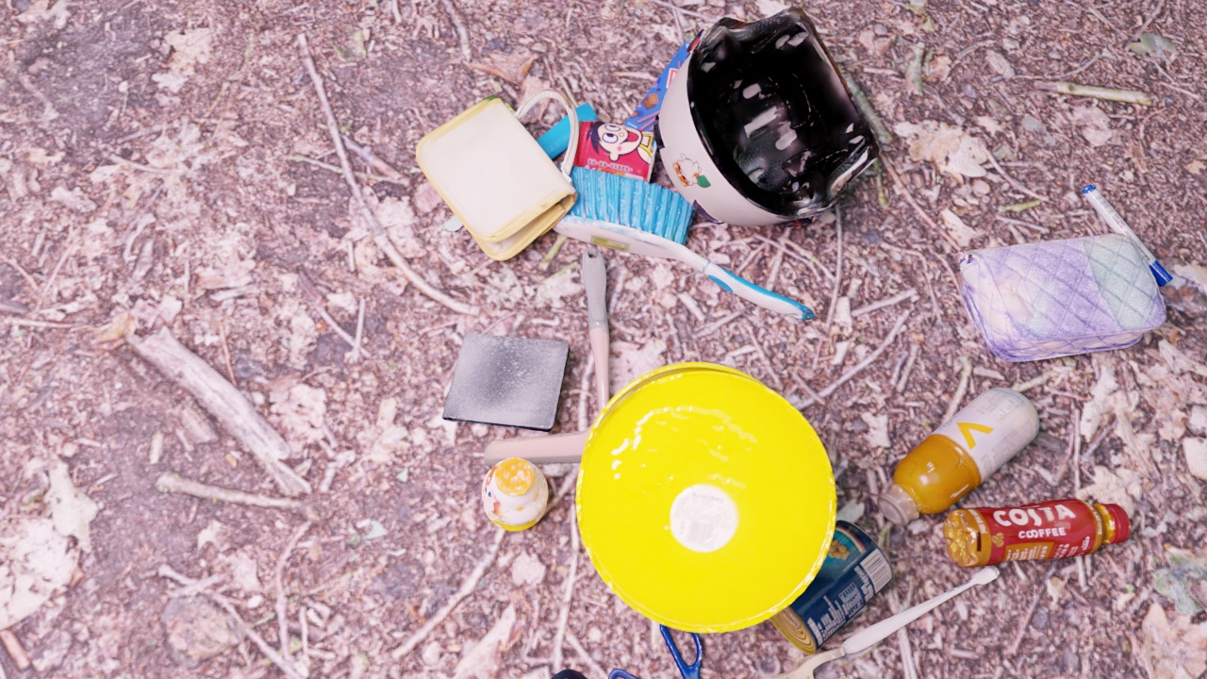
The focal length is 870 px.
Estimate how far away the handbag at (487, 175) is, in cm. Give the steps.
Endpoints: (446, 204), (574, 108)
True size ≈ 17.6 cm
Size in pixels = √((574 - 446)² + (204 - 108)²) = 160 px
Distance from the camera = focal length × true size / size in pixels = 870 × 17.6 / 160 = 95.7 cm
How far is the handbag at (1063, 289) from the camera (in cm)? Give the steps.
Endpoints: (967, 309), (1158, 284)
True size ≈ 21.3 cm
Size in pixels = √((1158 - 967)² + (309 - 284)²) = 193 px
Distance from the camera = focal length × true size / size in pixels = 870 × 21.3 / 193 = 96.0 cm
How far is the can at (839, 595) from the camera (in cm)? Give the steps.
Endpoints: (871, 538), (798, 649)
True size ≈ 12.6 cm
Size in pixels = √((871 - 798)² + (649 - 538)²) = 133 px
Distance from the camera = focal length × true size / size in pixels = 870 × 12.6 / 133 = 82.4 cm
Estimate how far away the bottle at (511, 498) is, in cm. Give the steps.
Endpoints: (515, 457), (515, 531)
True size ≈ 7.0 cm
Size in pixels = 531 - 457 = 74 px
Distance from the camera = focal length × true size / size in pixels = 870 × 7.0 / 74 = 82.3 cm
